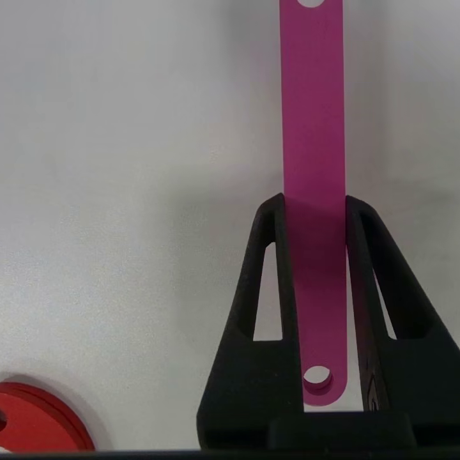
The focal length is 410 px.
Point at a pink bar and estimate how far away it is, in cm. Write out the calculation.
Pixel: (314, 128)
Edges: (285, 203), (345, 202)
Apparent size = sqrt((345 - 285)^2 + (203 - 202)^2) = 60 px
True size ≈ 1.7 cm
Distance = focal length * true size / apparent size = 410 * 1.7 / 60 = 11.6 cm
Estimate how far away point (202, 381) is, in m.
0.147
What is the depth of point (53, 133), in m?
0.143
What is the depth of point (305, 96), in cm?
11.5
